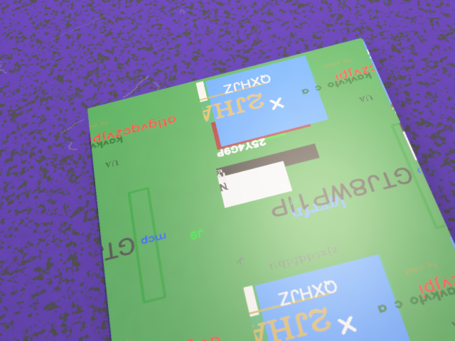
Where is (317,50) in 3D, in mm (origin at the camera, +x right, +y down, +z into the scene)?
(49, -65, 457)

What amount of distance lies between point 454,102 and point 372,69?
0.045 meters

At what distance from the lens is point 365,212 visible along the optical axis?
385 millimetres

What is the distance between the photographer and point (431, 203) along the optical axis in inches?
15.01

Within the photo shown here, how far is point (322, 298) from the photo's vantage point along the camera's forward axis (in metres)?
0.360

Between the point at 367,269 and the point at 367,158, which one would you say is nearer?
the point at 367,269

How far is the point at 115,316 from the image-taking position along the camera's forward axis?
37.2cm

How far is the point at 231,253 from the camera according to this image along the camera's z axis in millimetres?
383

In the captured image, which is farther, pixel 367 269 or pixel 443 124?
pixel 443 124

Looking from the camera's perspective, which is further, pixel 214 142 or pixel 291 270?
pixel 214 142

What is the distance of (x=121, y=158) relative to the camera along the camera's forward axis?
1.417ft

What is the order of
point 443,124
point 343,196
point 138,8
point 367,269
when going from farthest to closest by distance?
point 138,8
point 443,124
point 343,196
point 367,269

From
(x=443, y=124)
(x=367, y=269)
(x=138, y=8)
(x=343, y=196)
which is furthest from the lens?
(x=138, y=8)

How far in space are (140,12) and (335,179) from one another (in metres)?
0.193

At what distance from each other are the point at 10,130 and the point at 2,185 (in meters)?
0.041

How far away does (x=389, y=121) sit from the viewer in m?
0.416

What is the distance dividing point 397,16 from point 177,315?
225 mm

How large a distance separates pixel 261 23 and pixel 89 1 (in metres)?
0.119

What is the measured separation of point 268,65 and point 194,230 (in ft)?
0.367

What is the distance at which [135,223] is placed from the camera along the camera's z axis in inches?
15.88

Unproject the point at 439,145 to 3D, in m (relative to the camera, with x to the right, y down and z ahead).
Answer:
(0.105, -0.013, 0.417)

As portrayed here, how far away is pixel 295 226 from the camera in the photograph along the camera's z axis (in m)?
0.386

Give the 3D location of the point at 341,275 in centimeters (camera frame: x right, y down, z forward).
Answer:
(5.0, 4.6, 36.6)
